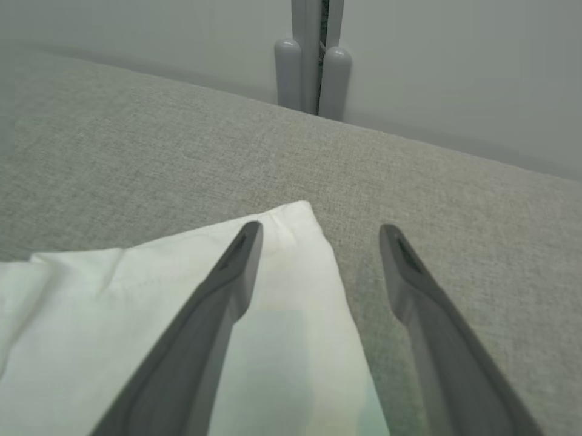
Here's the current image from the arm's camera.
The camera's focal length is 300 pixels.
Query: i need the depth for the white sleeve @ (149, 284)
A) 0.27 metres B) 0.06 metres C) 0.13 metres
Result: C
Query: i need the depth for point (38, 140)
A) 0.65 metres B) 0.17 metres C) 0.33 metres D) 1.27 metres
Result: B
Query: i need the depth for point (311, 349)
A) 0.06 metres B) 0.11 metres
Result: B
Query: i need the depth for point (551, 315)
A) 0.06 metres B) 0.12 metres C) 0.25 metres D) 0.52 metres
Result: B
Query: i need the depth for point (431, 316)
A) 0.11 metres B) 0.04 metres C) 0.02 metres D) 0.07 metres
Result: D
